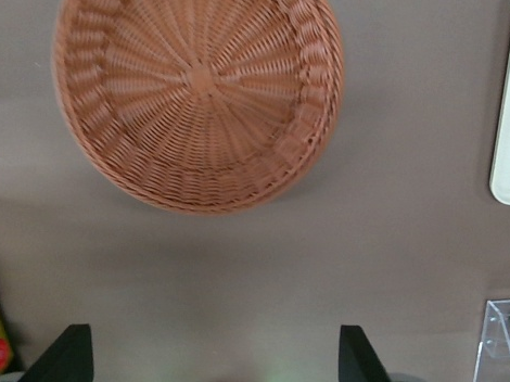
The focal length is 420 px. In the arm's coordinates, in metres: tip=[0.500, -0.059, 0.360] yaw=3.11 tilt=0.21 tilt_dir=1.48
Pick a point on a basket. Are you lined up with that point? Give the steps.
Basket: pixel (198, 54)
Spot straight below the gripper: (241, 130)
Offset right in the image: about -0.047 m
Offset up in the image: about 0.085 m
Image right, in the arm's axes = (cos(yaw), sin(yaw)) = (cos(3.11), sin(3.11)) = (-1.000, 0.032)
Image up, in the arm's axes = (-sin(yaw), cos(yaw)) = (-0.032, -1.000)
Move = offset right * image right + offset up * image up = -0.047 * (-1.000, 0.032) + 0.085 * (-0.032, -1.000) = (0.044, -0.087) m
Target = tip + move = (0.500, -0.059) + (0.044, -0.087) = (0.544, -0.146) m
Distance to move = sqrt(0.044^2 + (-0.087)^2) = 0.097 m
Lined up (within 0.02 m)? 0.097 >= 0.02, so no
